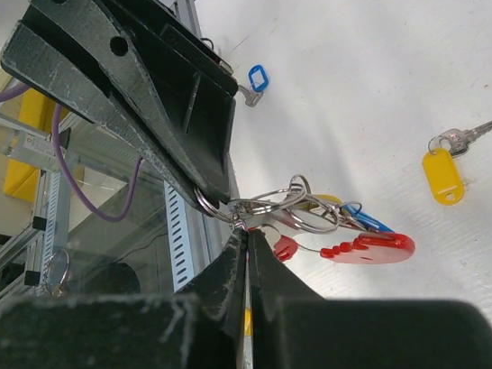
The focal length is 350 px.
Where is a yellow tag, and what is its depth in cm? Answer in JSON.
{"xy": [443, 178], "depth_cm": 26.9}
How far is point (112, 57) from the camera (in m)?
0.148
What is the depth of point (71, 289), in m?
0.595
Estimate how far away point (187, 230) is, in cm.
44.9
